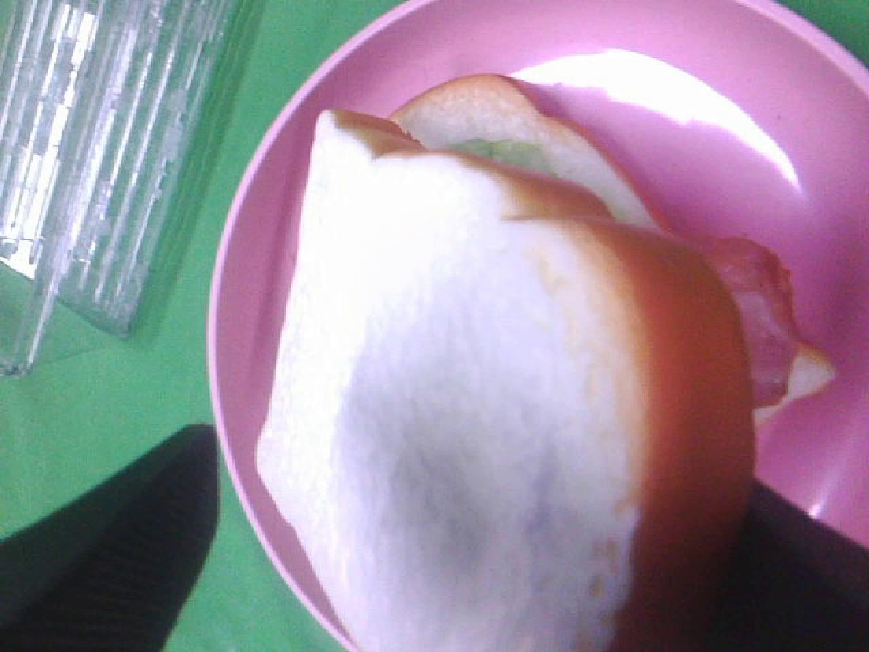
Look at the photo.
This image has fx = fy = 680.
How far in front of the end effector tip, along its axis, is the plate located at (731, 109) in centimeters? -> 8.1 cm
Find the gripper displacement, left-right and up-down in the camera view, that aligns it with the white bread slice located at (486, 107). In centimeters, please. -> Right by 1.6 cm and up by 5.5 cm
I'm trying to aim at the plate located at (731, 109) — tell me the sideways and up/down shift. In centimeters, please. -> Right by 7.8 cm and up by 5.5 cm
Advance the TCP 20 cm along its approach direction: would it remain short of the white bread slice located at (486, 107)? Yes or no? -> No
